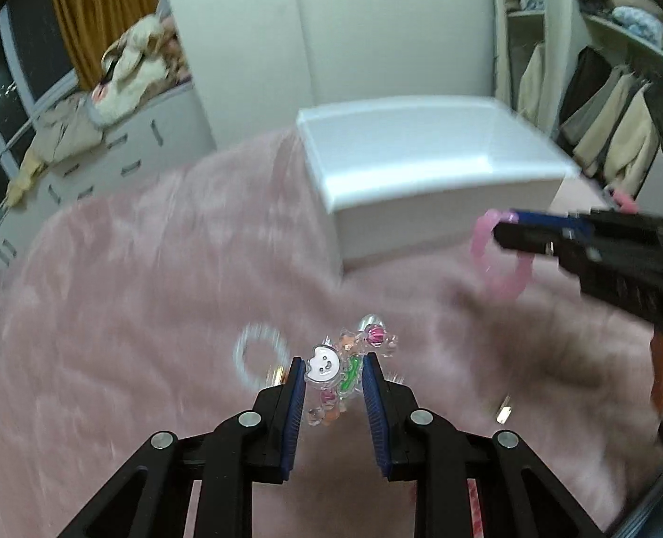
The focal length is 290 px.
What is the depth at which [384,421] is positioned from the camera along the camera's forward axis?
0.078 metres

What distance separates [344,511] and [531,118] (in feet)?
7.013

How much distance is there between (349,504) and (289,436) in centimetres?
15.4

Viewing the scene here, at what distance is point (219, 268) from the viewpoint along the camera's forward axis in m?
0.308

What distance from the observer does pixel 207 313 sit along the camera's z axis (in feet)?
0.908

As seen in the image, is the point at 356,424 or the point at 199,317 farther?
the point at 199,317

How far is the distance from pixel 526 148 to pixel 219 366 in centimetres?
45.1

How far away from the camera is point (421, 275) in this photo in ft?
0.909

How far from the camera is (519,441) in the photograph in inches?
2.30

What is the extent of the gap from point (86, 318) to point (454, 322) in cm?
42.6

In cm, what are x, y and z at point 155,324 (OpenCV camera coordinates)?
(-19.3, 5.7, 27.2)

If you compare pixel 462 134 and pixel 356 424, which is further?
pixel 462 134

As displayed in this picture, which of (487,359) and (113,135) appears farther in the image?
(113,135)

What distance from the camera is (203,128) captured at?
3.788 ft

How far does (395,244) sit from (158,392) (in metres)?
0.278

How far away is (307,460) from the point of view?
0.613 feet

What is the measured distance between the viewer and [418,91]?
104.9cm

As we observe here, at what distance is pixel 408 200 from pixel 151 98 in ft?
4.404

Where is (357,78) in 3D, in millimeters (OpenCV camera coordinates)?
(105, -761, 971)

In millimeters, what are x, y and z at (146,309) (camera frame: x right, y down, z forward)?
(-213, 43, 283)

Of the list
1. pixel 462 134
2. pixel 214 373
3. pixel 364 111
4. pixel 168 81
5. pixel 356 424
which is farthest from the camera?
pixel 168 81

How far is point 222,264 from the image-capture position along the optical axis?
1.021ft

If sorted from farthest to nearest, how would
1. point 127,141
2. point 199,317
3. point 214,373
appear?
point 127,141 → point 199,317 → point 214,373
